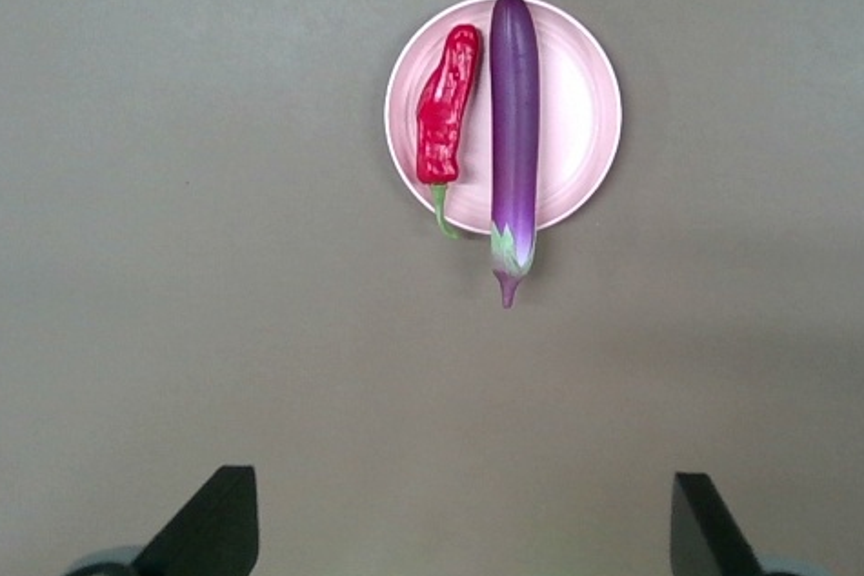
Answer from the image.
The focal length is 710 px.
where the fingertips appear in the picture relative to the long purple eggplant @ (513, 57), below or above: below
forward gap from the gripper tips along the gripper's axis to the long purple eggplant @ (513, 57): 40.9 centimetres
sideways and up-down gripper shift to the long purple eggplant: 1.3 centimetres to the right / 17.7 centimetres up
